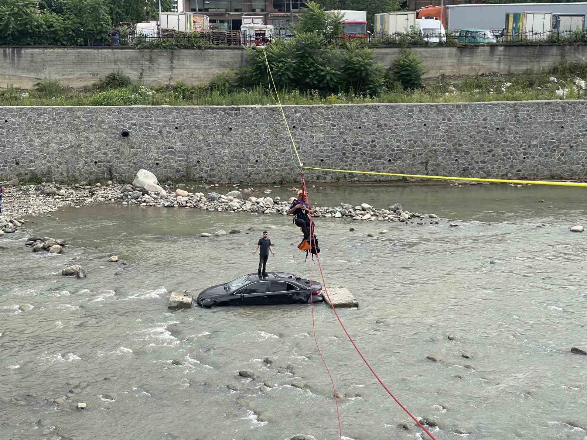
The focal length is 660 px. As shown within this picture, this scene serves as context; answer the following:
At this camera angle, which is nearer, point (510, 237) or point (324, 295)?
point (324, 295)

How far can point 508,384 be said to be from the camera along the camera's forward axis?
13453mm

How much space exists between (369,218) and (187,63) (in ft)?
55.8

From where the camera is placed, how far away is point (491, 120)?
31893mm

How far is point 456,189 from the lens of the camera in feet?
102

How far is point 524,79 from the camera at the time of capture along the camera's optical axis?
37.9m

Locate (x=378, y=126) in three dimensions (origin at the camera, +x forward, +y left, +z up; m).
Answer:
(31.76, -4.06, 4.50)

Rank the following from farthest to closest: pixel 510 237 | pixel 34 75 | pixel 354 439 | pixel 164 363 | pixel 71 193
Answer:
1. pixel 34 75
2. pixel 71 193
3. pixel 510 237
4. pixel 164 363
5. pixel 354 439

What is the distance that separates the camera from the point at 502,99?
109 ft

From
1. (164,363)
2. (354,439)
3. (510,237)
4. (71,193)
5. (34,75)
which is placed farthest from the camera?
(34,75)

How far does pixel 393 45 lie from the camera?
3823 centimetres

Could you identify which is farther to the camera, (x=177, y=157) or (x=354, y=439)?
(x=177, y=157)

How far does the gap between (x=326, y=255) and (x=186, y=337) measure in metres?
7.26

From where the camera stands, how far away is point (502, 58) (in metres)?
38.7

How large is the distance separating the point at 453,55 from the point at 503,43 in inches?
125

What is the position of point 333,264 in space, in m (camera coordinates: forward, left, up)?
(20.81, -1.24, -1.39)

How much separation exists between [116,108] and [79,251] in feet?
35.5

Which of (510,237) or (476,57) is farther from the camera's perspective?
(476,57)

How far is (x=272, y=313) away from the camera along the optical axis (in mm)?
17128

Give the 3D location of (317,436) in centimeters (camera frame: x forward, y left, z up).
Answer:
(1171, -42, -384)

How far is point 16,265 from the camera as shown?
20290 mm

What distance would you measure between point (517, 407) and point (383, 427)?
107 inches

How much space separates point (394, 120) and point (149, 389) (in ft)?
70.9
